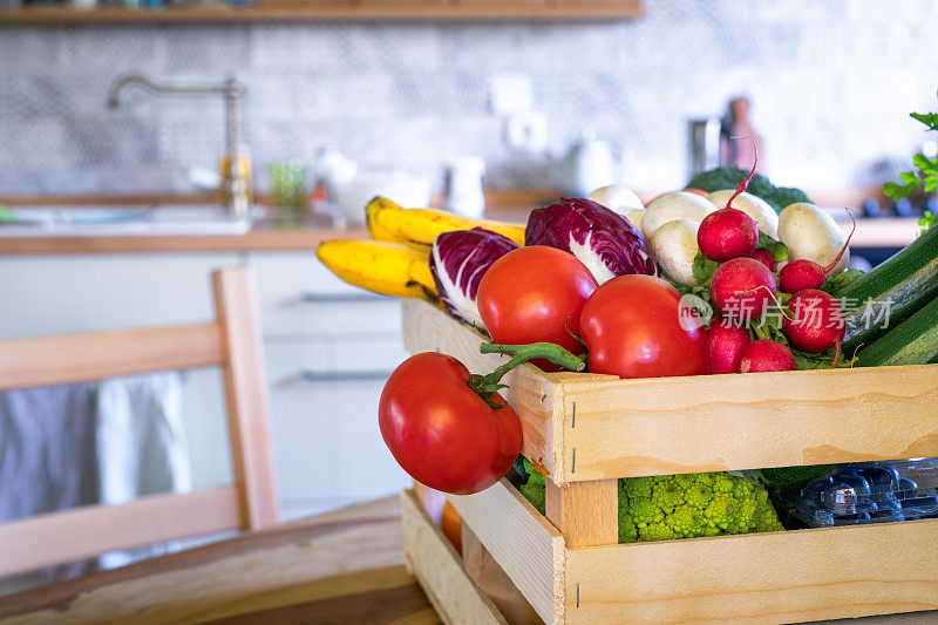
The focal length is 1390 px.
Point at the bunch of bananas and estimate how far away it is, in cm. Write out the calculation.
Location: (400, 249)
Edges: (323, 263), (522, 225)
Span in the image = √((522 - 323)² + (263 - 225)²) = 203 px
Actual span ≈ 14.7 cm
Depth = focal length × actual span / span in the image = 1390 × 14.7 / 203 = 100.7 cm
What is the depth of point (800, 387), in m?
0.733
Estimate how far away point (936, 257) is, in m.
0.796
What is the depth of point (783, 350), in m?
0.744
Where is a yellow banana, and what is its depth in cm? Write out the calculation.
Location: (426, 224)
Edges: (367, 219), (523, 231)
Span in the image = √((523 - 367)² + (231 - 219)²) = 156 px
Actual span ≈ 11.7 cm
Depth = focal length × actual span / span in the image = 1390 × 11.7 / 156 = 104.2 cm
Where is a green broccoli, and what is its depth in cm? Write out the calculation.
Location: (682, 507)
Edges: (521, 490), (774, 509)
Span in the image = √((774 - 521)² + (509 - 490)²) = 254 px
Actual span ≈ 13.7 cm
Depth = focal length × actual span / span in the image = 1390 × 13.7 / 254 = 75.0 cm
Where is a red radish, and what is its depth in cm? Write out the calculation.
Location: (809, 270)
Edges: (781, 290), (856, 229)
Span in the image = √((856 - 781)² + (290 - 229)²) = 97 px
Actual span ≈ 5.4 cm
Depth = focal length × actual span / span in the image = 1390 × 5.4 / 97 = 77.4 cm
